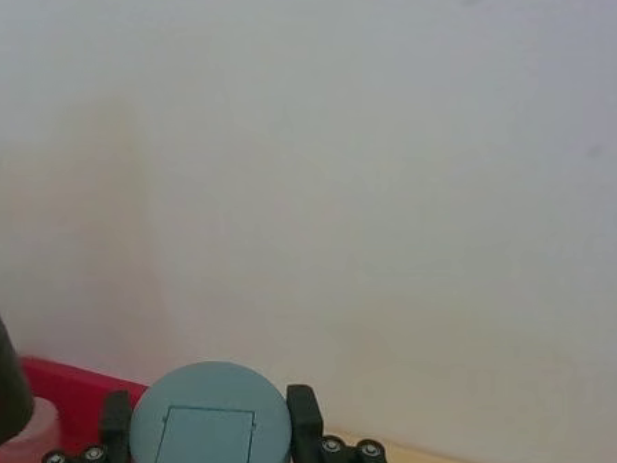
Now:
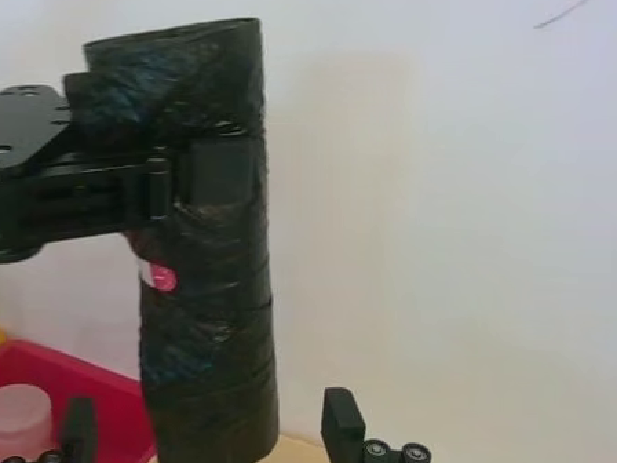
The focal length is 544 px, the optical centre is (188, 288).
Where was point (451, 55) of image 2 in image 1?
[392, 40]
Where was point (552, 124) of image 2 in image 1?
[494, 94]
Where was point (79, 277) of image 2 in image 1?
[72, 289]
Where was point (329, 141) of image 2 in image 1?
[291, 132]
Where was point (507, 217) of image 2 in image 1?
[465, 186]
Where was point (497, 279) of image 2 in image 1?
[464, 246]
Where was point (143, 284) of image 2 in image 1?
moved
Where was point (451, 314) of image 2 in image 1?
[425, 285]
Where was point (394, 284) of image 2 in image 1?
[368, 262]
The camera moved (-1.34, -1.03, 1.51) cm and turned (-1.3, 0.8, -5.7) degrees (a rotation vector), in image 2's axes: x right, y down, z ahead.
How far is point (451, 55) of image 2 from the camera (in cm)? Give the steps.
Same point in image 1: (392, 40)
Lens distortion: small
With the camera's turn undone = (392, 40) rotated by (1.3, -0.8, 5.7) degrees = (410, 48)
Disparity in x = 410 - 451 = -41 px
Pixels from centre = 410 - 188 = 222 px
Depth = (focal length * move right - pixels from centre * move ahead) / disparity = (544 * (-1.34) - 222 * 1.51) / (-41) = (-728.96 - 335.22) / (-41) = -1064.18 / (-41) = 26.0 cm
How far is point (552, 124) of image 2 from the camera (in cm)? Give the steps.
Same point in image 1: (494, 94)
Lens distortion: small
With the camera's turn undone = (494, 94) rotated by (1.3, -0.8, 5.7) degrees = (505, 113)
Disparity in x = 505 - 552 = -47 px
Pixels from centre = 505 - 188 = 317 px
Depth = (focal length * move right - pixels from centre * move ahead) / disparity = (544 * (-1.34) - 317 * 1.51) / (-47) = (-728.96 - 478.67) / (-47) = -1207.63 / (-47) = 25.7 cm
